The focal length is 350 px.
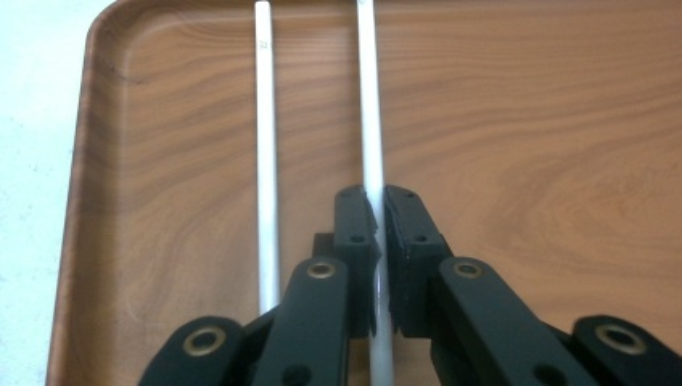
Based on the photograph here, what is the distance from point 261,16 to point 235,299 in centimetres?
12.0

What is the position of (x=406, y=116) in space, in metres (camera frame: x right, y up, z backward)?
(0.027, 0.031, -0.141)

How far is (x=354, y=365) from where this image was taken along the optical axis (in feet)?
0.27

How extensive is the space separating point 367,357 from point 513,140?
0.11m

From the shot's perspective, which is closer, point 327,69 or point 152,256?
point 152,256

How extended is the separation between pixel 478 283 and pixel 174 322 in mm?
79

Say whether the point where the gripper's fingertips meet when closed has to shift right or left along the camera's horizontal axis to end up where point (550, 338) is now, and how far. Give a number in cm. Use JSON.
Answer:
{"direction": "right", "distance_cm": 2.0}

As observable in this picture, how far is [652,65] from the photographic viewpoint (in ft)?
0.60

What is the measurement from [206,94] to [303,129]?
0.132 feet

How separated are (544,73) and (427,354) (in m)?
0.15

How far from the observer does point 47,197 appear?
0.361ft

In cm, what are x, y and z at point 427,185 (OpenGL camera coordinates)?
(3.2, 0.2, -12.7)

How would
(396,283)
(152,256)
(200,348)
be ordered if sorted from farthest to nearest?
(152,256), (396,283), (200,348)

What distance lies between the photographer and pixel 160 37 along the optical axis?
0.14 meters

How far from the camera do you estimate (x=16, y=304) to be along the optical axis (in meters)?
0.09

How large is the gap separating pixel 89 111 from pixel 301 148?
0.230 feet

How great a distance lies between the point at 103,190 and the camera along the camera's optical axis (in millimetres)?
106

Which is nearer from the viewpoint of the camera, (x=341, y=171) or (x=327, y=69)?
(x=341, y=171)

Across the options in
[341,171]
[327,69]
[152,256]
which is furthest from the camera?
[327,69]

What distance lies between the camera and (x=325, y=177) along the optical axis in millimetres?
122

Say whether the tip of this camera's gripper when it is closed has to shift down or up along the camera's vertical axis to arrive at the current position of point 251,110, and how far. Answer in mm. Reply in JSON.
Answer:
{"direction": "up", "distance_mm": 38}

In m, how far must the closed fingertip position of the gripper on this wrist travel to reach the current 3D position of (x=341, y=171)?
0.02

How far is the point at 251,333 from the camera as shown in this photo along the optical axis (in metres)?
0.06

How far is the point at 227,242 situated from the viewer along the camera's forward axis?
106 mm

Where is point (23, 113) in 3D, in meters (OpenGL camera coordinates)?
(-0.114, 0.028, -0.124)

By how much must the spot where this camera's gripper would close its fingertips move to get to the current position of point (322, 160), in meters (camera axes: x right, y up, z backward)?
(-0.017, 0.018, -0.013)

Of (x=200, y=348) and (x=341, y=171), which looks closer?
(x=200, y=348)
